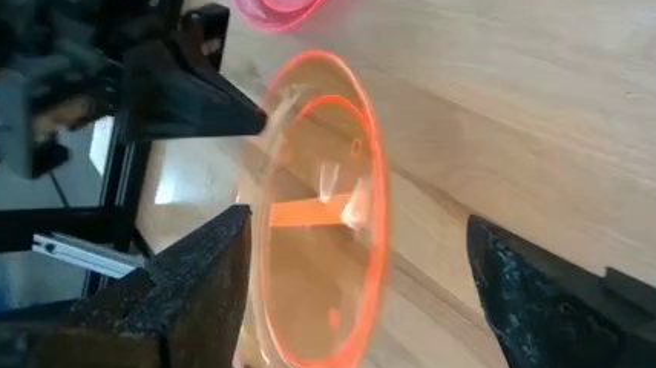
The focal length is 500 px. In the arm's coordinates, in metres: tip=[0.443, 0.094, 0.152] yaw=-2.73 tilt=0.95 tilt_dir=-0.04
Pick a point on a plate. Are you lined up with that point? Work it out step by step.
Plate: pixel (325, 227)
Going straight down, the gripper lands at: (620, 184)
Offset right in the image: about -0.175 m
Offset up in the image: about -0.041 m
Image right, in the arm's axes = (cos(yaw), sin(yaw)) = (cos(-2.73), sin(-2.73)) = (-0.916, -0.400)
Image up, in the arm's axes = (-sin(yaw), cos(yaw)) = (0.400, -0.916)
Move = offset right * image right + offset up * image up = -0.175 * (-0.916, -0.400) + (-0.041) * (0.400, -0.916) = (0.144, 0.108) m
Goal = tip + move = (0.443, 0.094) + (0.144, 0.108) = (0.587, 0.202) m
Length of the move = sqrt(0.144^2 + 0.108^2) = 0.180 m
Lined up (within 0.02 m)? 0.180 >= 0.02, so no
